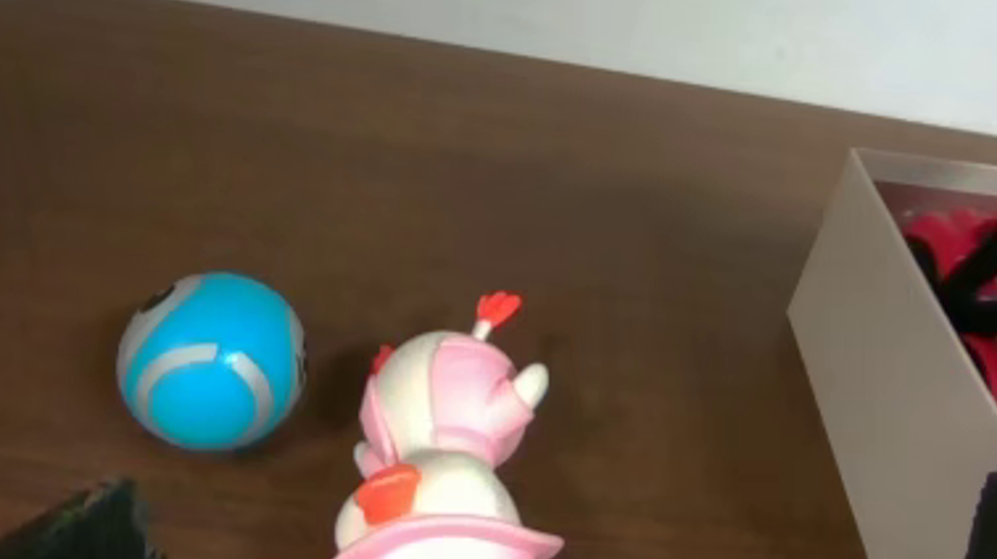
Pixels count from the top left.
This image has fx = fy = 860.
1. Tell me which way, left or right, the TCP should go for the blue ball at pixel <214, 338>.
left
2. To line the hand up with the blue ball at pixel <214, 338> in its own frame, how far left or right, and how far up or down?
left by 11.1 centimetres and down by 7.8 centimetres
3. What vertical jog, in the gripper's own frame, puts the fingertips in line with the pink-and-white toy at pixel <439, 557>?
down by 10.9 centimetres
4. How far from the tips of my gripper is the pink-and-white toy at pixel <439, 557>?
14.8 centimetres
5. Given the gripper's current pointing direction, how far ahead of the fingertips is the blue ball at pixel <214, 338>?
15.1 centimetres
